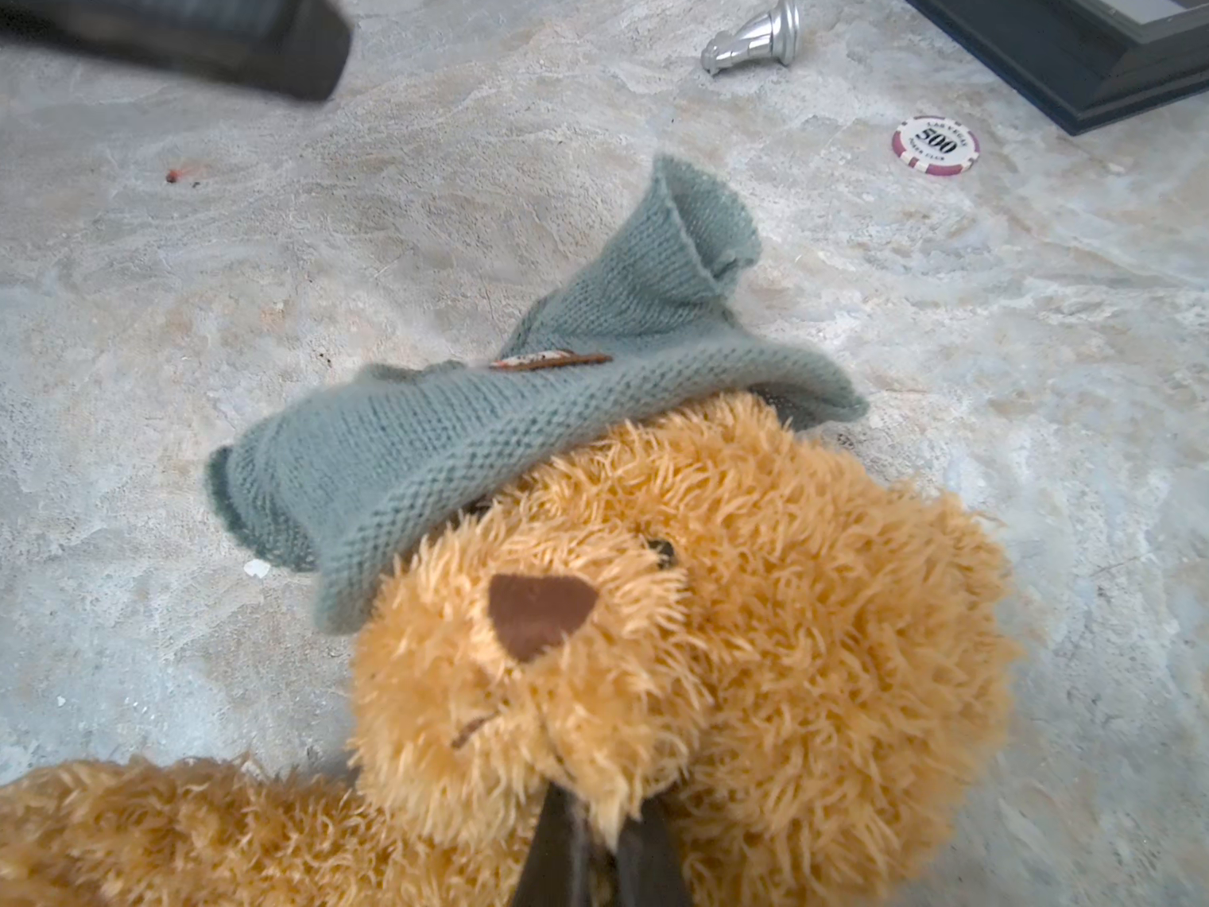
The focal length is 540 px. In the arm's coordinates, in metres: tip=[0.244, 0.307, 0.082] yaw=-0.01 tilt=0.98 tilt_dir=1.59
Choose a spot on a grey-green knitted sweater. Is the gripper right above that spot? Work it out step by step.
Grey-green knitted sweater: pixel (513, 440)
Going straight down, the gripper lands at: (591, 781)
Gap right in the picture ~ -0.011 m
Gap up in the picture ~ 0.049 m
Picture right, in the arm's axes = (cos(yaw), sin(yaw)) = (cos(-0.01), sin(-0.01)) = (1.000, -0.010)
Picture up, in the arm's axes = (-sin(yaw), cos(yaw)) = (0.010, 1.000)
Move = gap right * picture right + gap up * picture up = -0.011 * (1.000, -0.010) + 0.049 * (0.010, 1.000) = (-0.011, 0.049) m
Goal = tip + move = (0.244, 0.307) + (-0.011, 0.049) = (0.233, 0.356) m
Distance to move = sqrt((-0.011)**2 + 0.049**2) = 0.050 m
Lined up (within 0.02 m)? 0.050 >= 0.02, so no
